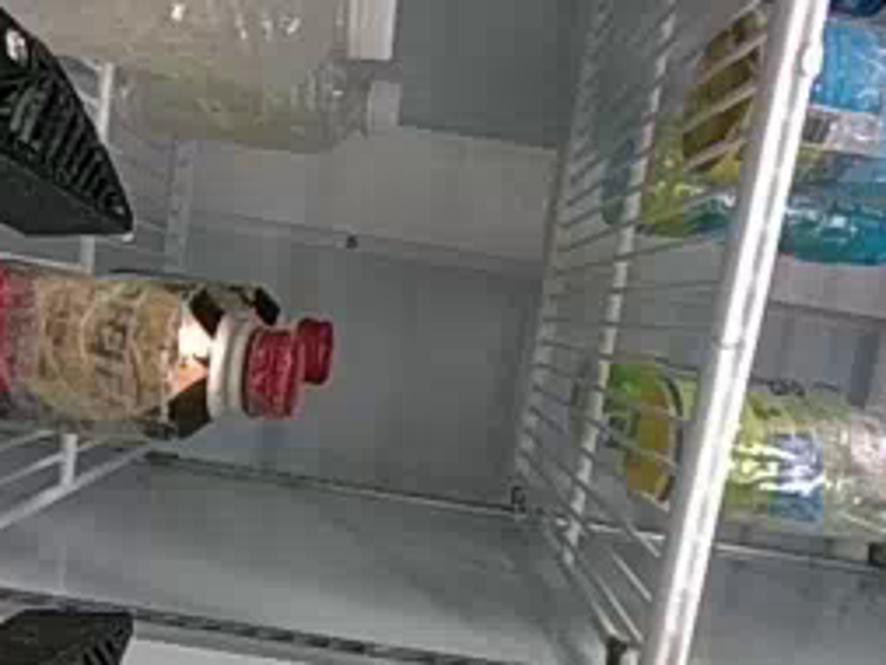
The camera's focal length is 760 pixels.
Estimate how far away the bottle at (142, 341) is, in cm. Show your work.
Real size ≈ 6.3 cm
Endpoints: (133, 436), (148, 279)
Apparent size = √((148 − 133)² + (436 − 279)²) = 158 px
Distance from the camera = focal length × real size ÷ apparent size = 760 × 6.3 ÷ 158 = 30.3 cm
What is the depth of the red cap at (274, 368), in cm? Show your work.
Real size ≈ 3.6 cm
Endpoints: (274, 330), (274, 418)
Apparent size = 418 − 330 = 88 px
Distance from the camera = focal length × real size ÷ apparent size = 760 × 3.6 ÷ 88 = 31.1 cm
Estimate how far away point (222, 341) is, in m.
0.305
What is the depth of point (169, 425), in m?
0.307
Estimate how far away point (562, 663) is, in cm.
32.5
